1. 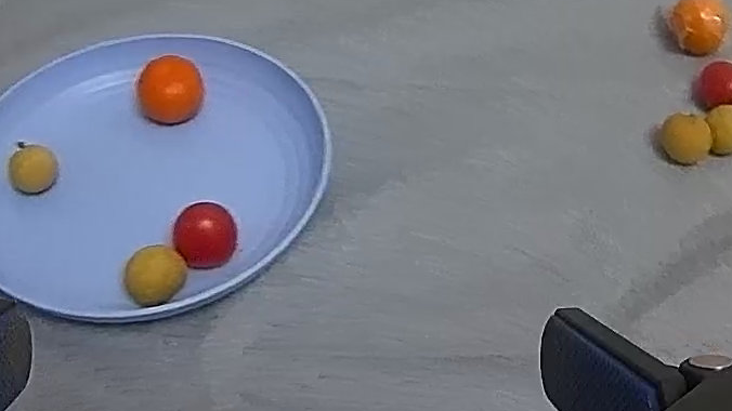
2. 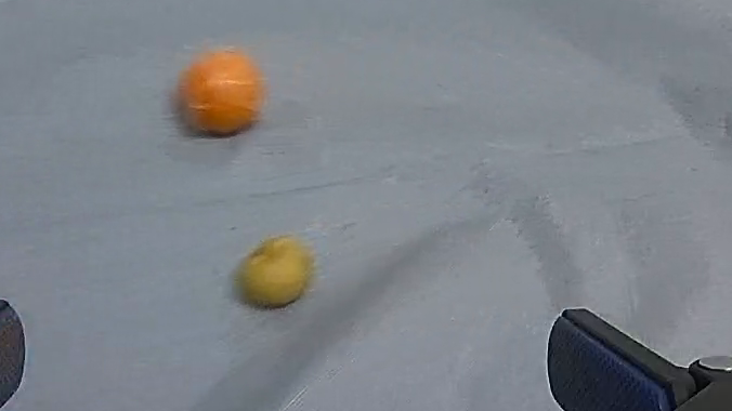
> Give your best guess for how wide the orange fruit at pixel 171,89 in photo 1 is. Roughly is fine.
approx. 0.04 metres
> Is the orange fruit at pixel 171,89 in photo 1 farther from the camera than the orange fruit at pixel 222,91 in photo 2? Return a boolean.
true
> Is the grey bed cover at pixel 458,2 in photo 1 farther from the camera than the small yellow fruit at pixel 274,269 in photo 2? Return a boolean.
true
